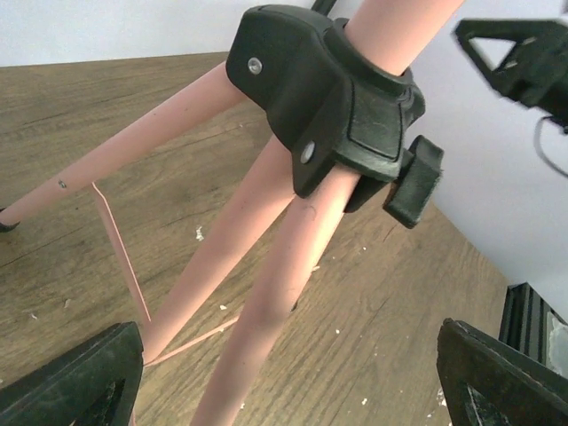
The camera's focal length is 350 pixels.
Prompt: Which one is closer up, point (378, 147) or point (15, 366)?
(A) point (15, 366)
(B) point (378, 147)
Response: (B) point (378, 147)

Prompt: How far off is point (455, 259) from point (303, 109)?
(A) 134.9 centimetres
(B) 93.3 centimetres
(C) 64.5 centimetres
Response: (C) 64.5 centimetres

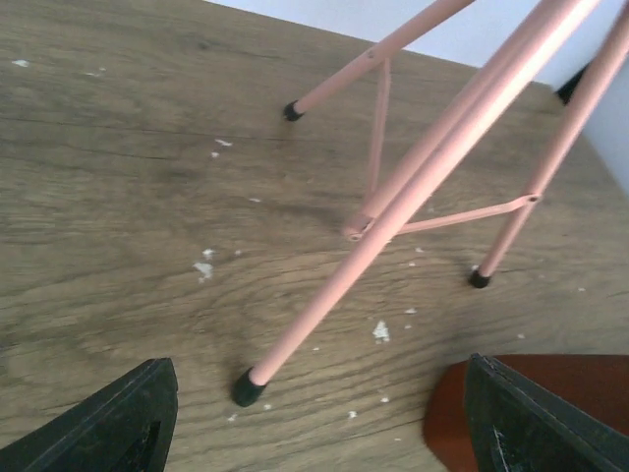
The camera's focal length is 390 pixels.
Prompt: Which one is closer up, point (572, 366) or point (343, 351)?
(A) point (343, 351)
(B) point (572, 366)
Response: (B) point (572, 366)

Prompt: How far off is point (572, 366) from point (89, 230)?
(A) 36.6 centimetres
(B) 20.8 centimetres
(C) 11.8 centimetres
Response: (A) 36.6 centimetres

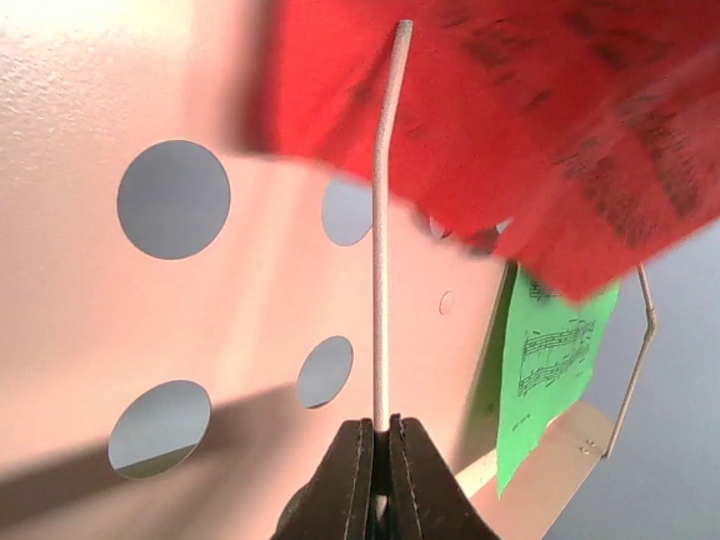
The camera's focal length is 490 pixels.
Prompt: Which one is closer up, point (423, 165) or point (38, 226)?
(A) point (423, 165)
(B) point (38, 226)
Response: (B) point (38, 226)

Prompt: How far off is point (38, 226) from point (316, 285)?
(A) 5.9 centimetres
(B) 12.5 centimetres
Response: (A) 5.9 centimetres

